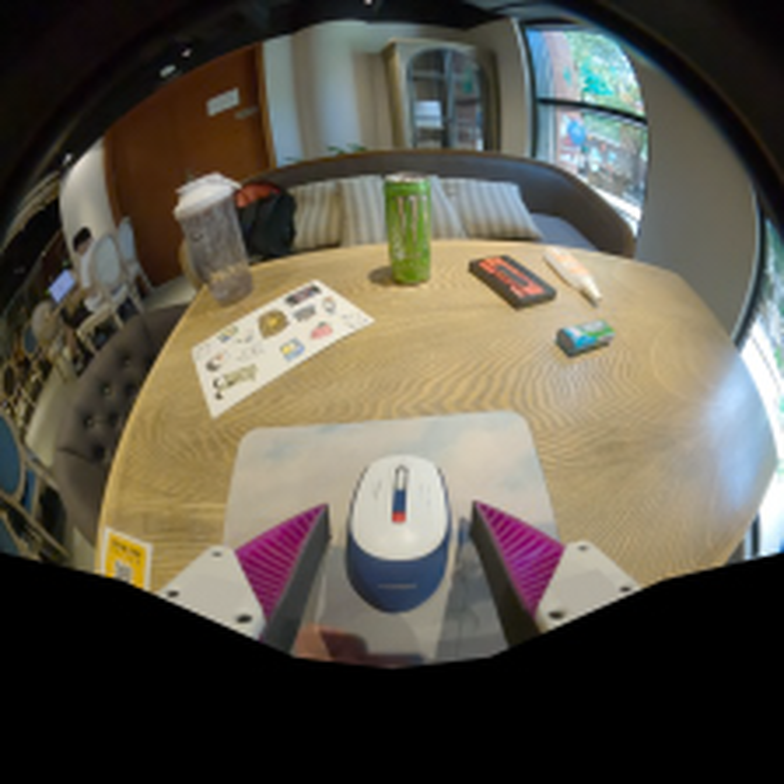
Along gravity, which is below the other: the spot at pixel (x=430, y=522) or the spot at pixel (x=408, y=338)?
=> the spot at pixel (x=408, y=338)
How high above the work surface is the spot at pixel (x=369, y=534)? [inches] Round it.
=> about 2 inches
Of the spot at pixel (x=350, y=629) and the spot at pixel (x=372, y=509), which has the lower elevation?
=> the spot at pixel (x=350, y=629)
